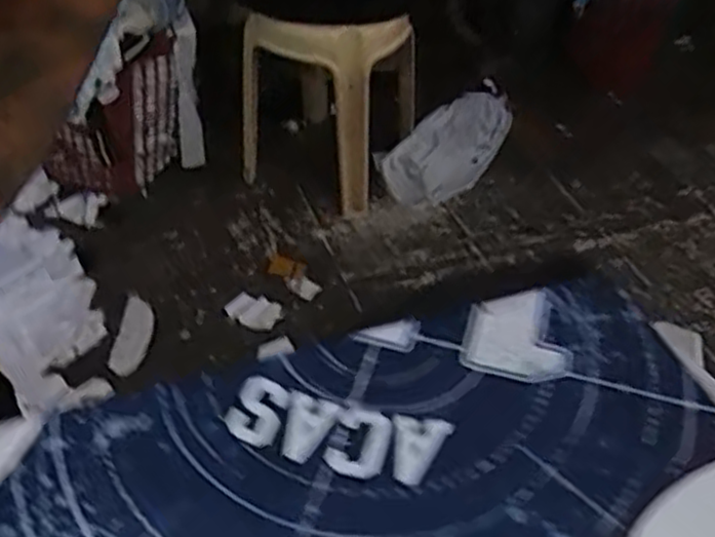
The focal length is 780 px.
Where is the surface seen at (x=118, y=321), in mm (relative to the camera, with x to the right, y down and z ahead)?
(-445, 99, 1481)

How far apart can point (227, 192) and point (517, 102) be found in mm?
807

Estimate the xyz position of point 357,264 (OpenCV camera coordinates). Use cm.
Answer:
(0.0, -0.9, 160.5)

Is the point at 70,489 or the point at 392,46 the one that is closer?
the point at 70,489

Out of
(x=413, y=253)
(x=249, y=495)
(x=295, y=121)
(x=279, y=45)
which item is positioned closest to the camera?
(x=249, y=495)

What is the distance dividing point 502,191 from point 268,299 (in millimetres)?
599

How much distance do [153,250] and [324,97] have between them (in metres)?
0.554

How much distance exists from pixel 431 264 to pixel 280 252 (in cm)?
31.3

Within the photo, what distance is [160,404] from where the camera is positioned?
424 millimetres

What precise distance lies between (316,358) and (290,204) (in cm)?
128.9

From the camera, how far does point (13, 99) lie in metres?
0.352

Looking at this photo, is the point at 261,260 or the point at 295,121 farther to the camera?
the point at 295,121

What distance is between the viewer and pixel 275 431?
41.3 centimetres

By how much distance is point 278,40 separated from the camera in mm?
1458

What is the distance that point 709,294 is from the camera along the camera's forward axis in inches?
61.60

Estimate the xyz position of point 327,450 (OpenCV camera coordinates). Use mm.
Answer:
(-15, 93, 405)

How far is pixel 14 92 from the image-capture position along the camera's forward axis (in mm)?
351

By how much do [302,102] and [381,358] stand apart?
1465mm

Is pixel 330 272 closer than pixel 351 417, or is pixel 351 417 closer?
pixel 351 417

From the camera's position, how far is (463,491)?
39.2cm

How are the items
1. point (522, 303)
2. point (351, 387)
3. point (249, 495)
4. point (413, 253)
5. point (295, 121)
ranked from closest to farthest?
1. point (249, 495)
2. point (351, 387)
3. point (522, 303)
4. point (413, 253)
5. point (295, 121)

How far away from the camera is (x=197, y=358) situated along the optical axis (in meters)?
1.454

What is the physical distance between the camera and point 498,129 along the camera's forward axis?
6.000 ft
